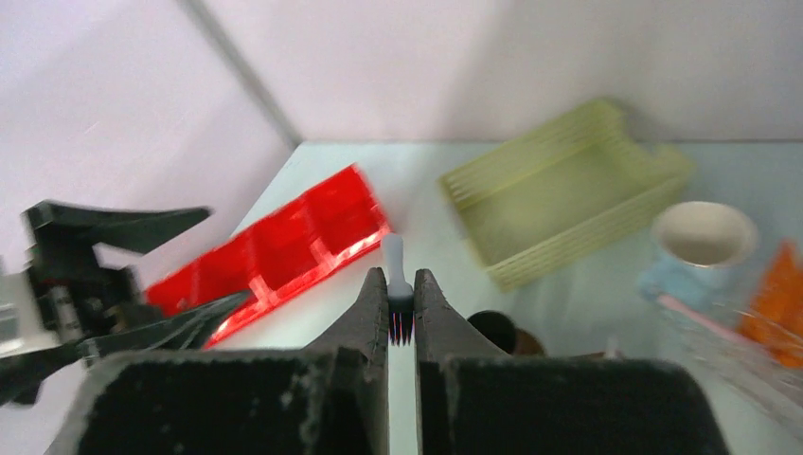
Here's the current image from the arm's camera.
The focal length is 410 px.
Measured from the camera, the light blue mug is 0.43 metres away.
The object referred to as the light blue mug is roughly 0.11 metres long.
